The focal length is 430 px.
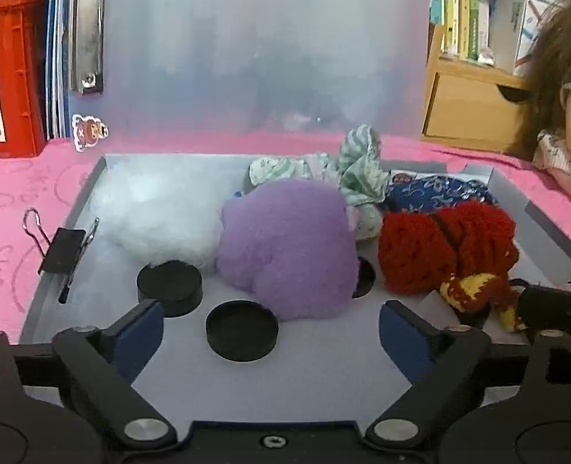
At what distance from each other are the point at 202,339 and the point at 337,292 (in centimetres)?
6.9

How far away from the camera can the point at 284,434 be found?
0.063 m

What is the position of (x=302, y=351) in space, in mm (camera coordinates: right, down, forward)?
(8, 56, 194)

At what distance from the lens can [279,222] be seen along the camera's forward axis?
0.211 m

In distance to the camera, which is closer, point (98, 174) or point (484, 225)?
point (484, 225)

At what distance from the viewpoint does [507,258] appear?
215 millimetres

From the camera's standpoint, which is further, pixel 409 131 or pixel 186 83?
pixel 409 131

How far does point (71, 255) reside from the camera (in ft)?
0.593

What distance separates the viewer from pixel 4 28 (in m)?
0.262

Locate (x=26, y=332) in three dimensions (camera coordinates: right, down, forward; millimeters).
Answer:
(-100, 41, 141)

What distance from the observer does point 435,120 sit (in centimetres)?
43.1

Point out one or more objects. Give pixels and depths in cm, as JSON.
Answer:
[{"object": "blue patterned cloth", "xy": [436, 189], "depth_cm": 28.0}, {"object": "black disc", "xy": [242, 330], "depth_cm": 19.5}, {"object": "black binder clip", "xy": [62, 246], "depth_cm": 18.3}, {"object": "white fluff ball", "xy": [156, 209], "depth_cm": 21.2}, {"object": "shallow grey box", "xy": [116, 278], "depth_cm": 21.2}, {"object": "green striped cloth", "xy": [361, 169], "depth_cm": 23.3}]

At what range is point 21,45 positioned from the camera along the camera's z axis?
275 millimetres

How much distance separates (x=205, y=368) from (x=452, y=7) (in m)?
0.471

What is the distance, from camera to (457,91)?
0.415 m

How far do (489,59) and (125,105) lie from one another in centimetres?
41.8

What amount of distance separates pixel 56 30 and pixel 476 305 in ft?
1.220

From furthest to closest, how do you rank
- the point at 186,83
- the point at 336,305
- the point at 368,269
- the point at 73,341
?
the point at 186,83 → the point at 368,269 → the point at 336,305 → the point at 73,341
